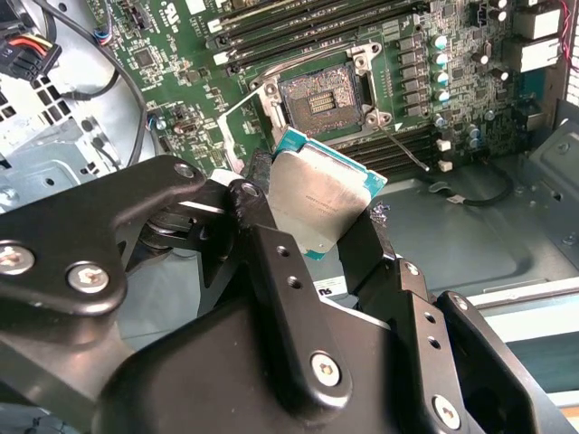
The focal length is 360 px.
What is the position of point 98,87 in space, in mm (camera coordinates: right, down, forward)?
(-156, -105, 292)

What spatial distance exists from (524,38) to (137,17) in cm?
27.0

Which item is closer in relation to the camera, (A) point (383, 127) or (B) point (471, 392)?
(B) point (471, 392)

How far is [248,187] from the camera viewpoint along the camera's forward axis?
11.4 centimetres

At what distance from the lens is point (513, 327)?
211 millimetres

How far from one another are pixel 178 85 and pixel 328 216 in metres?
0.199

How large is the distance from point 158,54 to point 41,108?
99 mm

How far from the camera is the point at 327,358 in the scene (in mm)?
65

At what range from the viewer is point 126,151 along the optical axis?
329 millimetres

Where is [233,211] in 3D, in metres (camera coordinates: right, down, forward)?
(-0.016, -0.001, 0.105)

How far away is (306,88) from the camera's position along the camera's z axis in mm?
278

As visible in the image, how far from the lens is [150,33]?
26.1cm

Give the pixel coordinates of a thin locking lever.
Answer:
(402, 146)

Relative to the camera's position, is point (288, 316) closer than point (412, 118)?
Yes

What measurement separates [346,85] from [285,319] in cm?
24.5

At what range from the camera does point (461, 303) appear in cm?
10.8

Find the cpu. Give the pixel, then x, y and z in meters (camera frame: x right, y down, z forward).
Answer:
(321, 199), at (0.013, -0.006, 0.144)

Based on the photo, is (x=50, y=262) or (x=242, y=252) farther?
(x=242, y=252)

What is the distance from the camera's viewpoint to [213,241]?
0.112 meters
